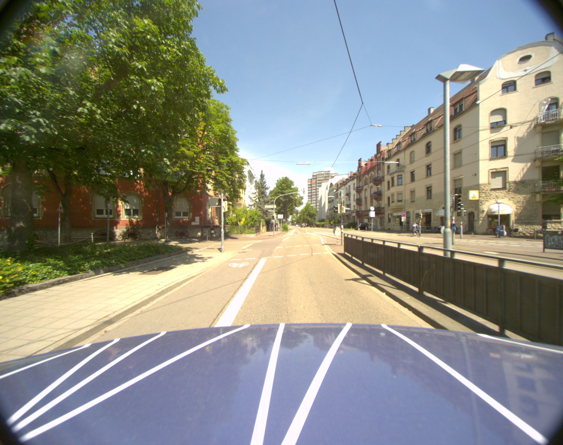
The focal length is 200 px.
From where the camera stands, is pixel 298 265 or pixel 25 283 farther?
pixel 298 265

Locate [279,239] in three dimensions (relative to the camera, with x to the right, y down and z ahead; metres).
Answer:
(-0.33, 1.65, 22.64)

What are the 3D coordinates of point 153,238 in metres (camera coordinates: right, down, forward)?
(-13.29, 1.42, 20.39)

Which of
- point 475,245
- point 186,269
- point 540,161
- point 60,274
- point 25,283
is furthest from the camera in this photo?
point 540,161

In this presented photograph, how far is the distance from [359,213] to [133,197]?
177 feet

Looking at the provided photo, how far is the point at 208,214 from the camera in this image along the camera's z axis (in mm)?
25038

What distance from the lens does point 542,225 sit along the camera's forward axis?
1908 centimetres

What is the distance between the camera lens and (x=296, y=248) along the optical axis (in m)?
15.1

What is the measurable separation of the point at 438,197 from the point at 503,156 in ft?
25.9

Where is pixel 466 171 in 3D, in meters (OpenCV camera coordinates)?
(22.66, -6.48, 24.34)

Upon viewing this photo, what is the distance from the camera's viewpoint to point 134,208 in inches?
778

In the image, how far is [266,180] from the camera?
41148 mm

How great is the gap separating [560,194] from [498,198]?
4030 mm

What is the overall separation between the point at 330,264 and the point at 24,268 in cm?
987

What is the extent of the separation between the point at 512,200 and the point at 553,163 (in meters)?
4.51

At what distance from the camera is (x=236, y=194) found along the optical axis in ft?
68.2

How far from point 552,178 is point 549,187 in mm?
6025

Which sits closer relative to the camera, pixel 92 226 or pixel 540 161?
pixel 92 226

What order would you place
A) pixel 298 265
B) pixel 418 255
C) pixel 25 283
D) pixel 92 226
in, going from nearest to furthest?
pixel 25 283, pixel 298 265, pixel 418 255, pixel 92 226

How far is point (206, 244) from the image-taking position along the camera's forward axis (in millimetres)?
16776

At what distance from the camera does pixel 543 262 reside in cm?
824

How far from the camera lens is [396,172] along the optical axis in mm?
37484

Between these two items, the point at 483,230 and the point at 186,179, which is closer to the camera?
the point at 186,179
